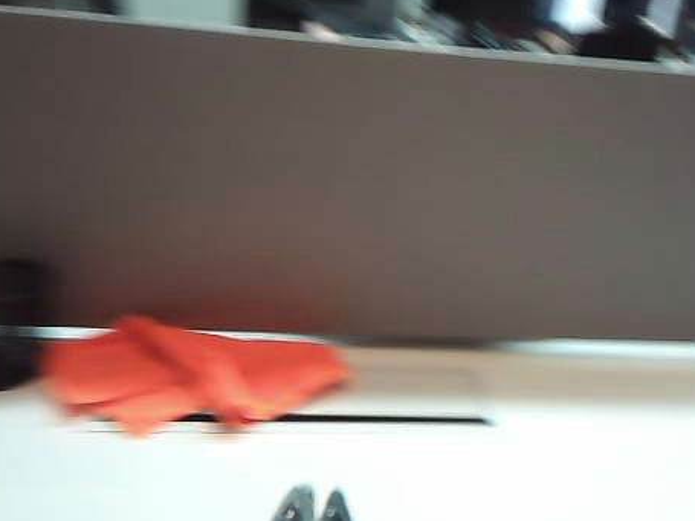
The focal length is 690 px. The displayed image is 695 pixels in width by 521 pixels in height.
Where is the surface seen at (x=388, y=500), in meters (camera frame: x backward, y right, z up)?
(-0.583, 0.035, -0.199)

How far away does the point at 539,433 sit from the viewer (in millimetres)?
679

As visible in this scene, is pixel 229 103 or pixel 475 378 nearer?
pixel 229 103

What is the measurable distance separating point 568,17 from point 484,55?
3230mm

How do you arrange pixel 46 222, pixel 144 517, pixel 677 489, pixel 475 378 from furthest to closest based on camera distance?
pixel 475 378
pixel 46 222
pixel 677 489
pixel 144 517

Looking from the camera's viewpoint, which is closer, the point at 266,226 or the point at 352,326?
the point at 266,226

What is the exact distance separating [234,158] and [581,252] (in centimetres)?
37.9

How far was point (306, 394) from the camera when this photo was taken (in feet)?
2.262

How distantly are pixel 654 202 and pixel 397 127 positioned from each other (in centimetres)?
28.7

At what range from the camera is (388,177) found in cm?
69.2

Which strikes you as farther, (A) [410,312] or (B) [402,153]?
(A) [410,312]

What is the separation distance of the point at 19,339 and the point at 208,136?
10.69 inches

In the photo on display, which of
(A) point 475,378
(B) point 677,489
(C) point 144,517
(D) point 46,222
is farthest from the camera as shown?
(A) point 475,378

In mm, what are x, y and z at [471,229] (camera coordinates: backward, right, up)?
(-722, 130, 32)

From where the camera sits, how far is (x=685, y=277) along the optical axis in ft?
2.494

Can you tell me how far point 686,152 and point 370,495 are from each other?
0.460m

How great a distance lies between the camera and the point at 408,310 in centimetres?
76.7

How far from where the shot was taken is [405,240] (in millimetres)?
726

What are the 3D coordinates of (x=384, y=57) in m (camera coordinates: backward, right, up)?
(-0.639, 0.034, 0.189)

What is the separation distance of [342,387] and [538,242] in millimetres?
258

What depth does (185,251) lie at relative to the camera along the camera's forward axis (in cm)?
72.4

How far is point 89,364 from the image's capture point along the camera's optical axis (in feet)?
2.343

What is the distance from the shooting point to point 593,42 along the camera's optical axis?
284.3 centimetres
